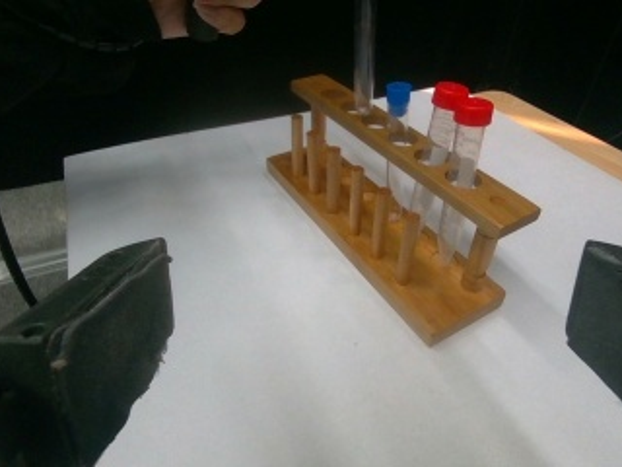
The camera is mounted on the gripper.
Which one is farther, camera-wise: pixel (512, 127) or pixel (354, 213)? Pixel (512, 127) is the farther one.
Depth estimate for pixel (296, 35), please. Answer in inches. It's 47.0 inches away.
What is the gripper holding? The gripper isn't holding anything; its jaws are open.
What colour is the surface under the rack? The surface under the rack is white.
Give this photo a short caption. Tubes in a wooden rack
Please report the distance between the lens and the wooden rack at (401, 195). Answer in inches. I'd say 12.9 inches.
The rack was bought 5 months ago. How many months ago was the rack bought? The rack was bought 5 months ago.
